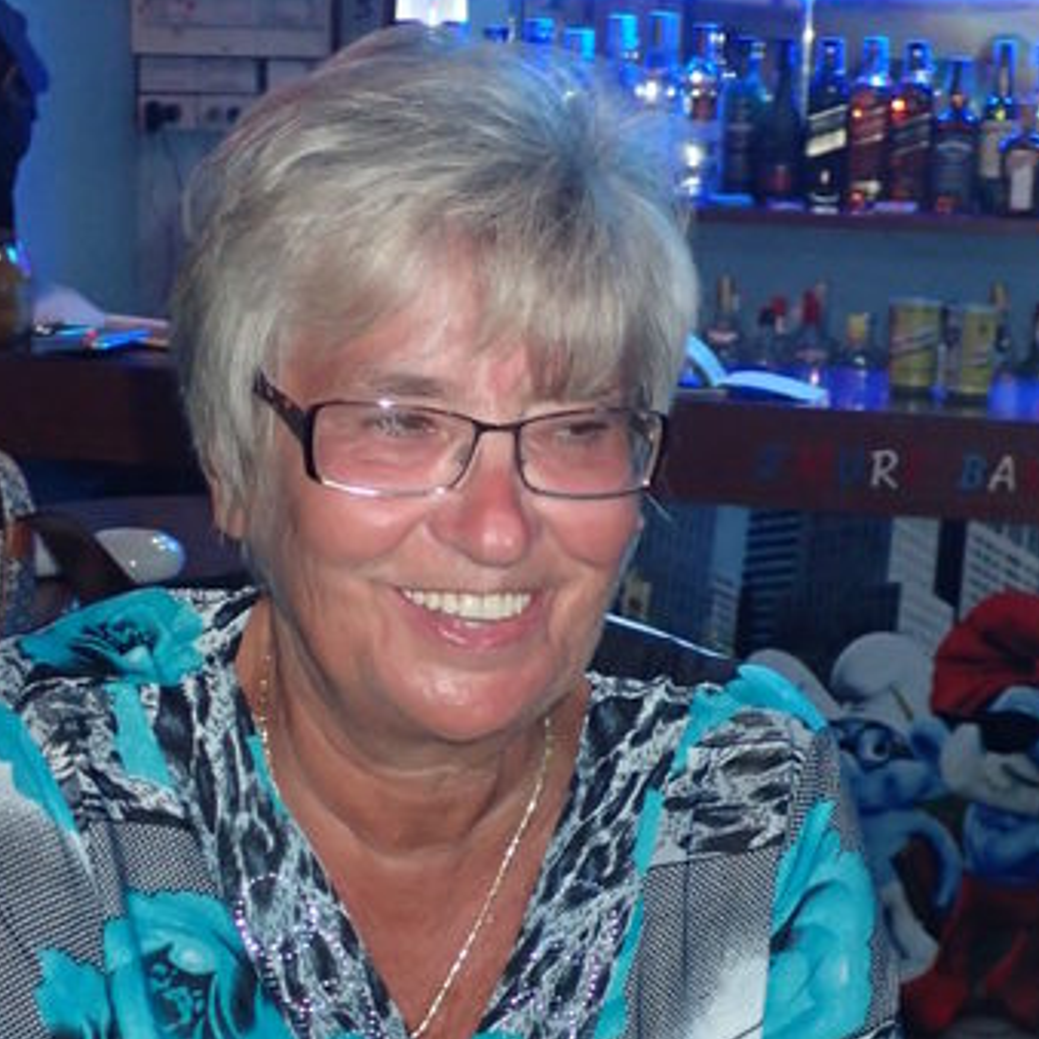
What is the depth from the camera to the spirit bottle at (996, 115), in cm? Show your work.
Opposite edges: (1005, 37), (986, 214)
Real size across the line of sight ≈ 33.1 cm
Size in pixels = sqrt((1005 - 986)^2 + (214 - 37)^2) = 178 px
Focal length ≈ 2830 px
Depth = focal length * real size / size in pixels = 2830 * 33.1 / 178 = 526.3 cm
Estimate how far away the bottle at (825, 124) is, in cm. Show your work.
Opposite edges: (831, 36), (821, 210)
Real size across the line of sight ≈ 31.4 cm
Size in pixels = sqrt((831 - 821)^2 + (210 - 36)^2) = 174 px
Depth = focal length * real size / size in pixels = 2830 * 31.4 / 174 = 510.7 cm
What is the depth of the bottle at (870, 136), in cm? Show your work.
Opposite edges: (874, 36), (861, 212)
Real size across the line of sight ≈ 31.6 cm
Size in pixels = sqrt((874 - 861)^2 + (212 - 36)^2) = 176 px
Depth = focal length * real size / size in pixels = 2830 * 31.6 / 176 = 508.1 cm
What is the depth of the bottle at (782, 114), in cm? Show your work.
Opposite edges: (783, 40), (774, 208)
Real size across the line of sight ≈ 30.0 cm
Size in pixels = sqrt((783 - 774)^2 + (208 - 40)^2) = 168 px
Depth = focal length * real size / size in pixels = 2830 * 30.0 / 168 = 505.4 cm
